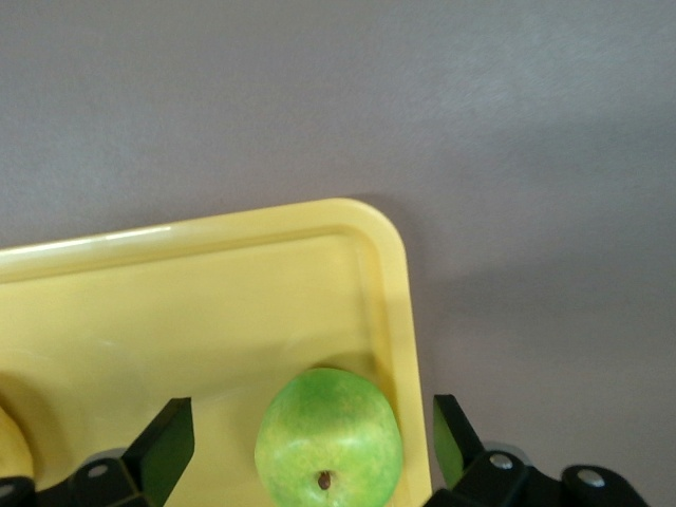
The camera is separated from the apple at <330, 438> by 7.9 inches.
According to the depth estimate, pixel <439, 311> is 10.2 inches from the camera.
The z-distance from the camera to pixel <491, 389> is 10.7 inches.
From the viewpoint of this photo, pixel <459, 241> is 9.8 inches away.
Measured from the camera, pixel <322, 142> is 9.3 inches away.
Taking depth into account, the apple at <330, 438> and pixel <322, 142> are 6.3 inches apart.
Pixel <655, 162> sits 9.4 inches from the camera.
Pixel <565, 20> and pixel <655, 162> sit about 3.9 inches from each other.
